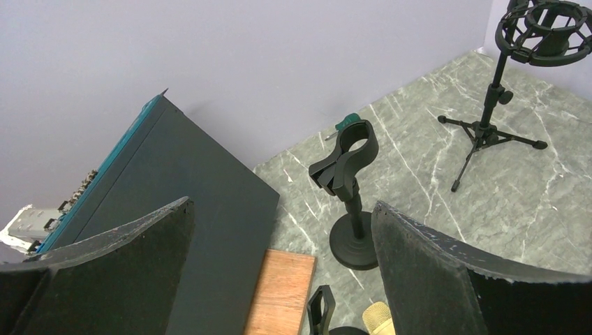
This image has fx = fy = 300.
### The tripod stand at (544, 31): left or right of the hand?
The tripod stand at (544, 31)? right.

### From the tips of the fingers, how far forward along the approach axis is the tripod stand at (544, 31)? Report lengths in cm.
23.1 cm in the pointing direction.

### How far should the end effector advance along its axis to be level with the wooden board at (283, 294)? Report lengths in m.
Around 0.074 m forward.

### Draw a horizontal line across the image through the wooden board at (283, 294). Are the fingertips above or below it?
In the image, the fingertips are above the wooden board at (283, 294).

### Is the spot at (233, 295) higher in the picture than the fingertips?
No.

